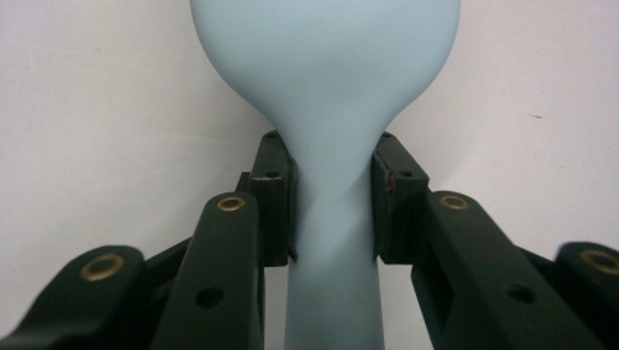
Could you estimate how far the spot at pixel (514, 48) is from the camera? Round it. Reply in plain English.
The depth at the spot at pixel (514, 48) is 16 centimetres.
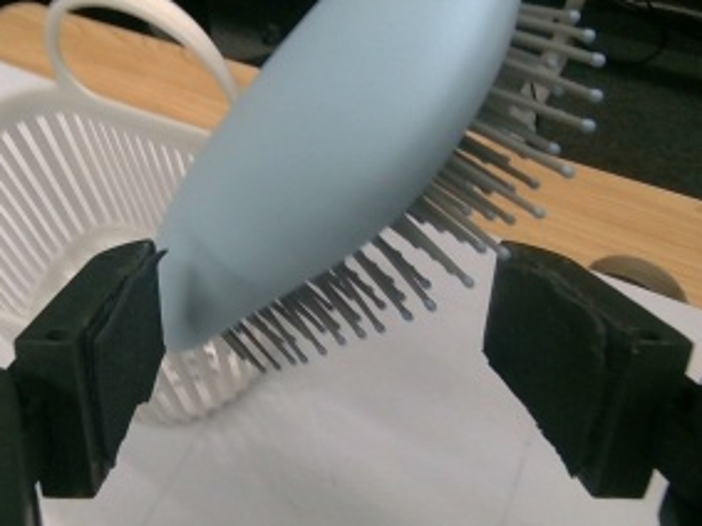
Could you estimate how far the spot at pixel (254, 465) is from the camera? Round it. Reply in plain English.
The depth at the spot at pixel (254, 465) is 22 centimetres.
